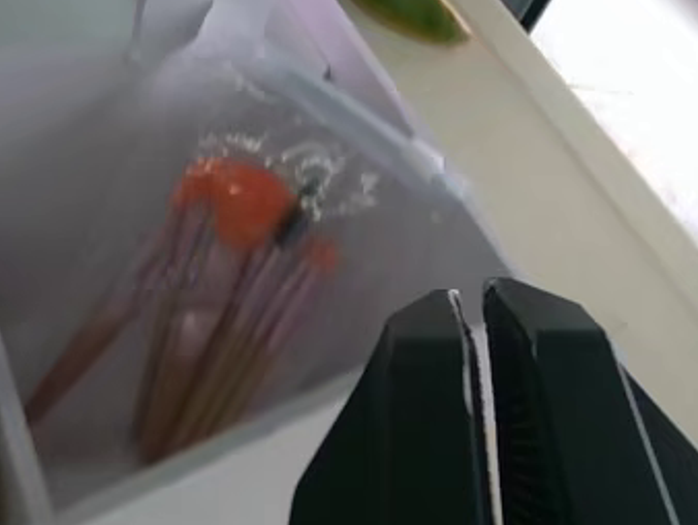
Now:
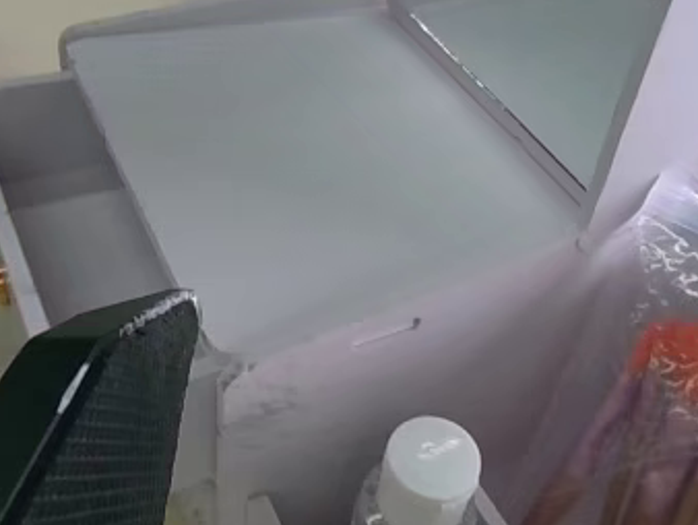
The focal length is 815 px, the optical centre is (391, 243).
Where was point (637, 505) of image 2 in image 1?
[173, 348]
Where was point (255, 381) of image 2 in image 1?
out of view
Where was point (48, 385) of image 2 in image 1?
on the gripper
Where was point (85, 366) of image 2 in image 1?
on the gripper
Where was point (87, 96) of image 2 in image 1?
out of view
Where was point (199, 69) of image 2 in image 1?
out of view
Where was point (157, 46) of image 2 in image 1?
out of view
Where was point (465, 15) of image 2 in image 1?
out of view
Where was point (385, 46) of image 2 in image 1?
out of view
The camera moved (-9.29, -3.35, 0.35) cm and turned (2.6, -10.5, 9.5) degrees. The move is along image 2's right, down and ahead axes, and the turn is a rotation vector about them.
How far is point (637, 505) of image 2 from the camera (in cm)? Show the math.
Same point in image 1: (173, 348)
Lens distortion: small
Corrected for the turn = (173, 348) rotated by (-2.6, 10.5, -9.5) degrees = (348, 404)
Disparity in x = 348 − 637 = -289 px
Pixels from centre = 348 − 391 = -43 px
Depth = (focal length × move right − pixels from centre × move ahead) ÷ disparity = (815 × (-9.29) − (-43) × 0.35) ÷ (-289) = (-7571.35 − (-15.05)) ÷ (-289) = -7556.3 ÷ (-289) = 26.1 cm
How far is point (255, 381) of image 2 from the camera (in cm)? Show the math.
Same point in image 1: out of view, so can't triangulate
Depth ≈ 20.3 cm
